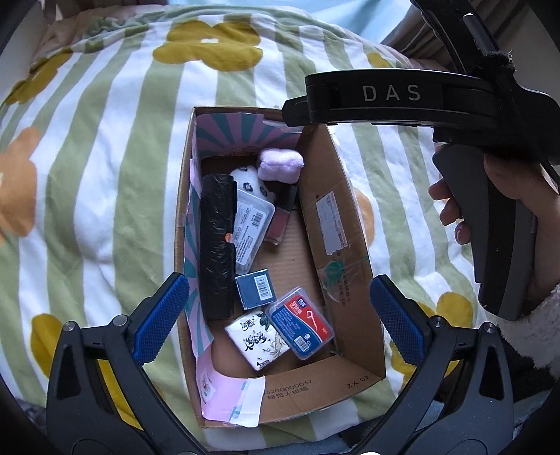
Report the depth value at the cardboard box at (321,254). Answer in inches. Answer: 9.9
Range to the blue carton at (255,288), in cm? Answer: 22.0
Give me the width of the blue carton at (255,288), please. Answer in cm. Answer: 3.7
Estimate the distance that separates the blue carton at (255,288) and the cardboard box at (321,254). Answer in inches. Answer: 3.5
